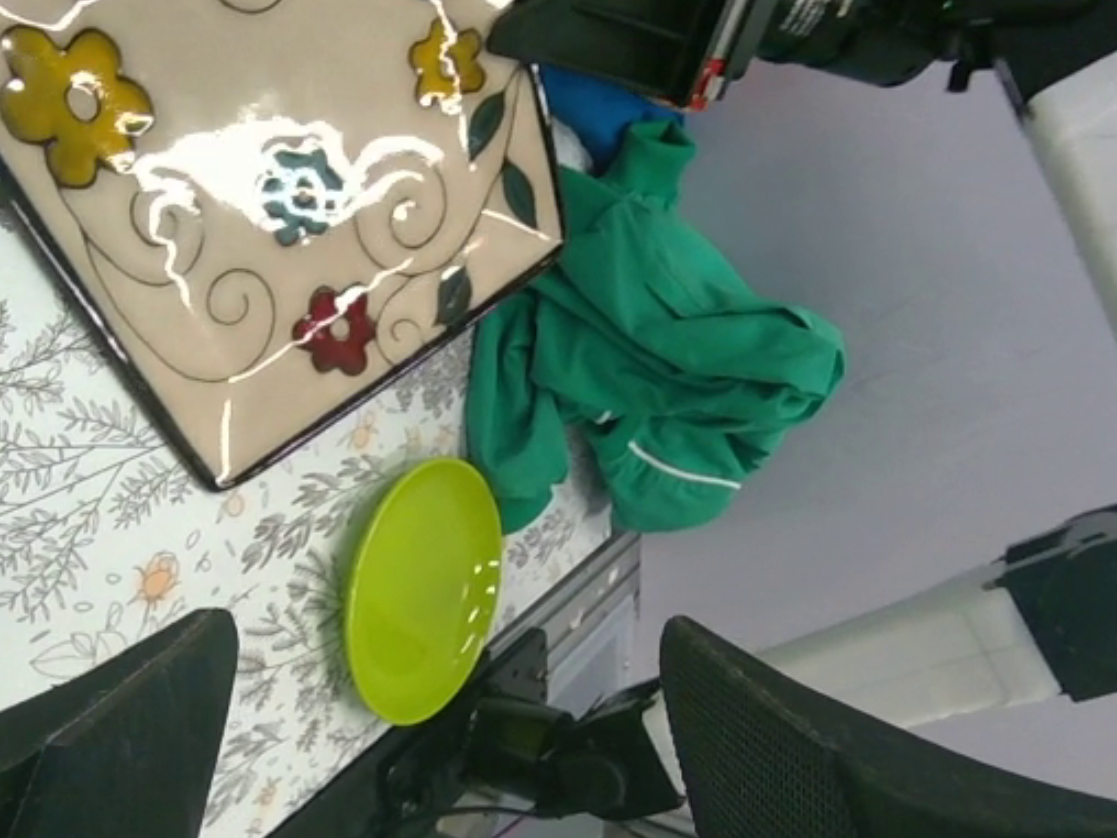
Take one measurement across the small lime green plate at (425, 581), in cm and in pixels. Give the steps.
True span: about 14.9 cm
Edges: (385, 718), (462, 461)
Apparent span = sqrt((462 - 385)^2 + (718 - 461)^2) = 268 px
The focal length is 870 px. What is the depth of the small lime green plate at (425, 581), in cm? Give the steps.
Distance = focal length * true span / apparent span = 870 * 14.9 / 268 = 48.4 cm
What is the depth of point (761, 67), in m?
0.608
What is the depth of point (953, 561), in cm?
65.6
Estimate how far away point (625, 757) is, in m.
0.488
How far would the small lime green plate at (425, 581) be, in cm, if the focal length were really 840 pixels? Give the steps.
Distance = focal length * true span / apparent span = 840 * 14.9 / 268 = 46.7 cm
